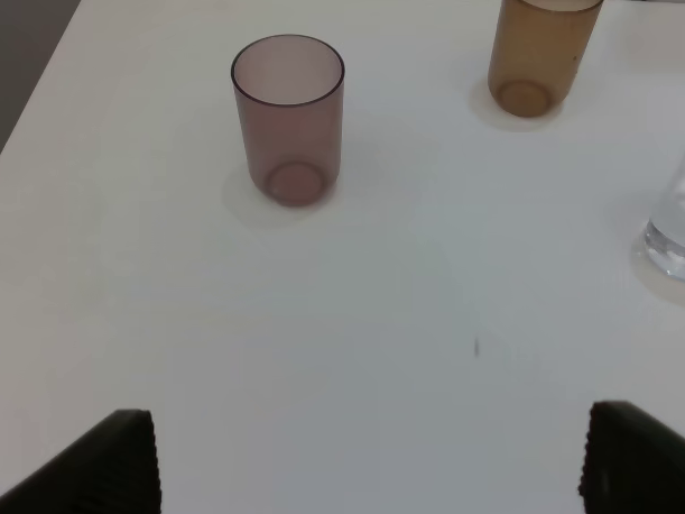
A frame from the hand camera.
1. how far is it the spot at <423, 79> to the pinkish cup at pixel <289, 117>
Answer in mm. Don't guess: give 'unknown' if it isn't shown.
Close to 195mm.
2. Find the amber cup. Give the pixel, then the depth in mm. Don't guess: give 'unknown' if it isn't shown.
<540, 51>, 460mm
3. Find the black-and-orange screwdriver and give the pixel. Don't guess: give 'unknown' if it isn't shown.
unknown
